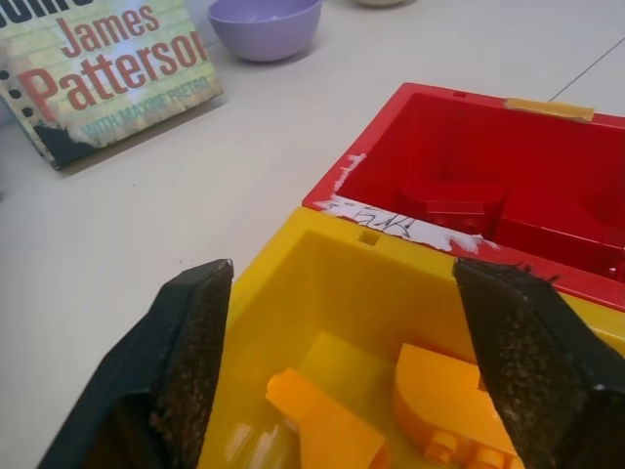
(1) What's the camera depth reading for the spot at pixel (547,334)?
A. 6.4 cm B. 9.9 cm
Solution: A. 6.4 cm
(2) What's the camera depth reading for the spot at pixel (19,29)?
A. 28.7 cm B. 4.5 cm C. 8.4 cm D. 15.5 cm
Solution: A. 28.7 cm
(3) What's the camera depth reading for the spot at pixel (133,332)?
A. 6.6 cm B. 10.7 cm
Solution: A. 6.6 cm
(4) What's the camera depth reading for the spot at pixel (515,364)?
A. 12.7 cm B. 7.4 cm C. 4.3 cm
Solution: B. 7.4 cm
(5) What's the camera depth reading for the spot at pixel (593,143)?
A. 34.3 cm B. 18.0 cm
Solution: B. 18.0 cm
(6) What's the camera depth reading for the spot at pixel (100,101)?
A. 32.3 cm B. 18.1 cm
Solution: A. 32.3 cm
